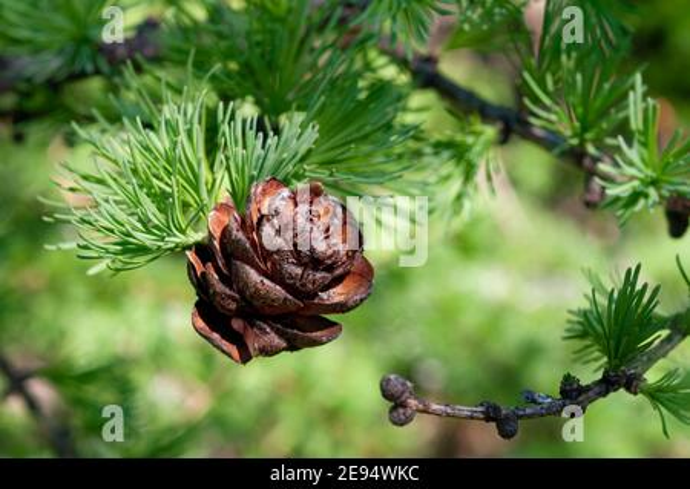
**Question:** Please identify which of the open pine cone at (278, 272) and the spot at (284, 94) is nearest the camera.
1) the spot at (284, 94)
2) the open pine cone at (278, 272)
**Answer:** 2) the open pine cone at (278, 272)

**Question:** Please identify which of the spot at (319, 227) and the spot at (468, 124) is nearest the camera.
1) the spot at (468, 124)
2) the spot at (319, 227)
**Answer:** 2) the spot at (319, 227)

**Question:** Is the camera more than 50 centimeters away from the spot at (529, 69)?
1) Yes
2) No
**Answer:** 2) No

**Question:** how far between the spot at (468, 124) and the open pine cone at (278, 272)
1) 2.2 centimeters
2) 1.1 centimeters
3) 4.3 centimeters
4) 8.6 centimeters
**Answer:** 4) 8.6 centimeters

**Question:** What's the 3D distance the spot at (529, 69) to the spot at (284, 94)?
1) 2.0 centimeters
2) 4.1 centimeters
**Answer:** 2) 4.1 centimeters

